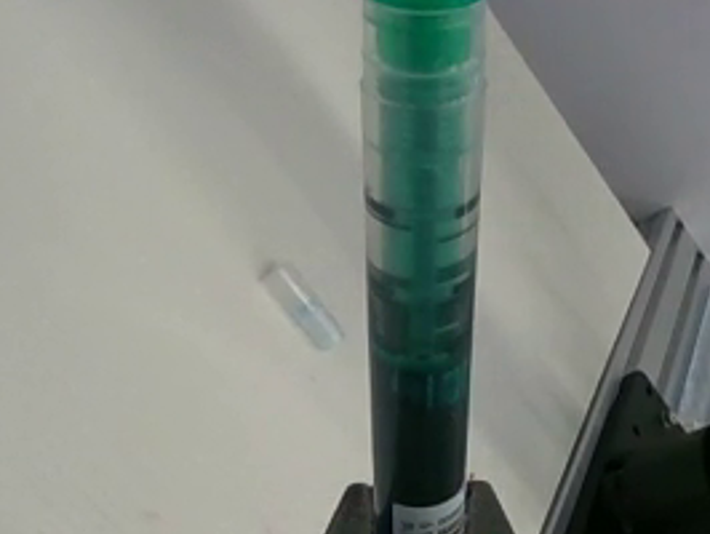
Question: depth of the spot at (172, 375)
Answer: Approximately 373 millimeters.

Question: Quick one: the spot at (316, 511) nearer the lens than the spot at (41, 449)? Reply YES or NO.
Answer: NO.

Question: Estimate how far from the lens the spot at (391, 385) is.
Answer: Approximately 98 millimeters.

Question: Does the spot at (94, 409) lie beyond 500 millimeters of the camera? Reply YES or NO.
Answer: NO.

Question: Guess how far the spot at (444, 62) is from the lens.
Answer: Approximately 80 millimeters.

Question: What's the depth to the spot at (217, 481)?
Answer: Approximately 366 millimeters.

